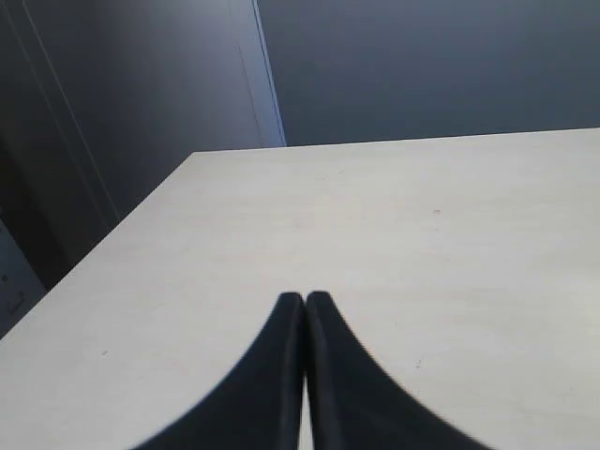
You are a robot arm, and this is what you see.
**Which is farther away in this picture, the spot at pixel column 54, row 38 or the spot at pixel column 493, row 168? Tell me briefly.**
the spot at pixel column 54, row 38

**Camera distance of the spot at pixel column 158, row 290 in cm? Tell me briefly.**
About 47.6 cm.

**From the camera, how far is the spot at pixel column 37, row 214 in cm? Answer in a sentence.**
The depth is 136.0 cm.

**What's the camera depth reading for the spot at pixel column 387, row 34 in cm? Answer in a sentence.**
The depth is 94.1 cm.

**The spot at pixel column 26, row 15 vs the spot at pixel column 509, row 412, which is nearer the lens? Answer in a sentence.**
The spot at pixel column 509, row 412 is nearer.

